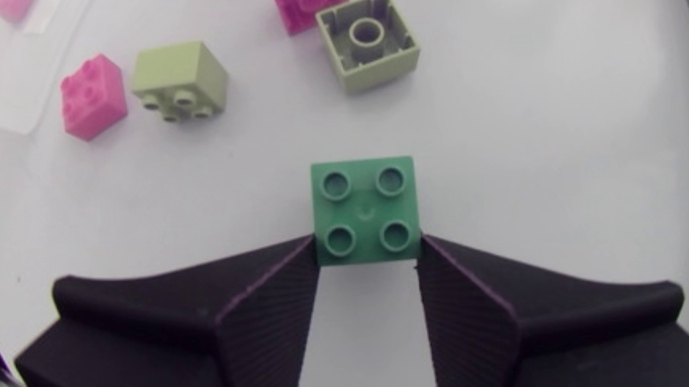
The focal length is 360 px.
**Question:** Is it the spot at (329, 72) or the spot at (188, 83) that's farther from the camera?
Options: the spot at (329, 72) | the spot at (188, 83)
**Answer:** the spot at (329, 72)

**Question:** Tell me the distance from the viewpoint to the spot at (267, 291).
Options: 12 cm | 2 cm | 4 cm | 6 cm
**Answer:** 6 cm

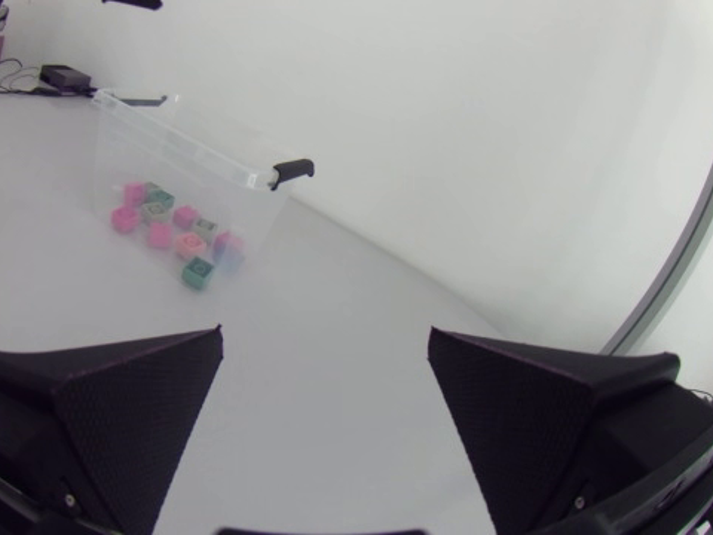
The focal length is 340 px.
**Question:** Is it the spot at (477, 318) or the spot at (333, 415) that's farther from the camera?
Options: the spot at (477, 318) | the spot at (333, 415)
**Answer:** the spot at (477, 318)

**Question:** Tell me the distance from the viewpoint to the spot at (517, 363).
Options: 6 cm | 4 cm | 3 cm
**Answer:** 6 cm

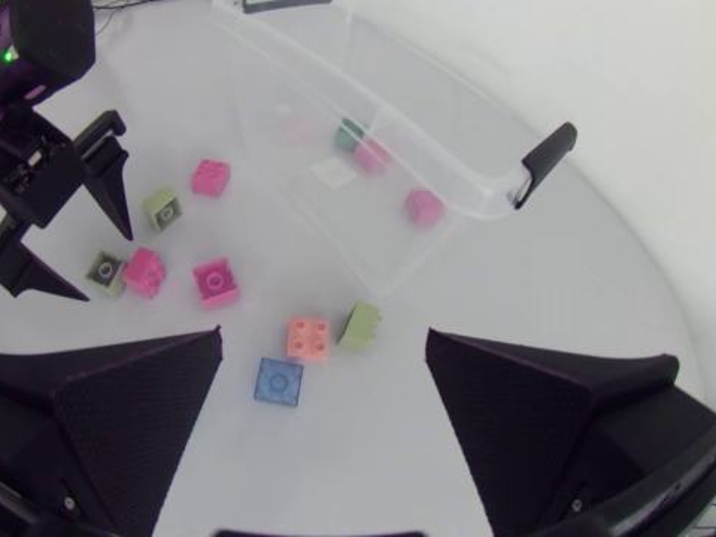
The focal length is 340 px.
**Question:** Is it the spot at (546, 72) or the spot at (173, 328) that's farther from the camera?
Options: the spot at (546, 72) | the spot at (173, 328)
**Answer:** the spot at (546, 72)

**Question:** Tell me the distance from the viewpoint to the spot at (293, 249).
Options: 31 cm | 19 cm
**Answer:** 31 cm

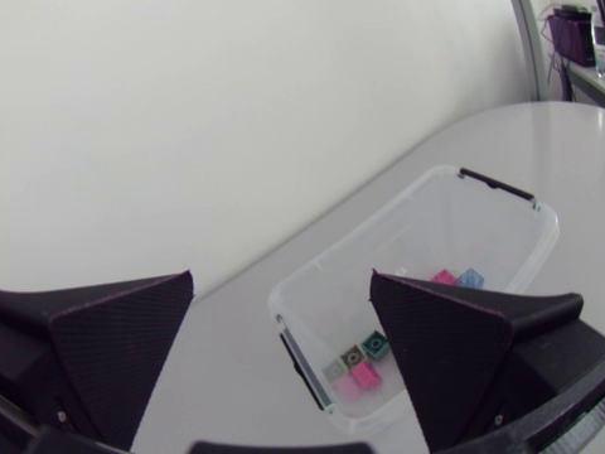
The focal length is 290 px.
**Question:** Is it the spot at (511, 160) or the spot at (407, 192) that's farther from the camera?
Options: the spot at (407, 192) | the spot at (511, 160)
**Answer:** the spot at (511, 160)

**Question:** Tell me the distance from the viewpoint to the spot at (154, 342).
Options: 7 cm | 4 cm
**Answer:** 7 cm

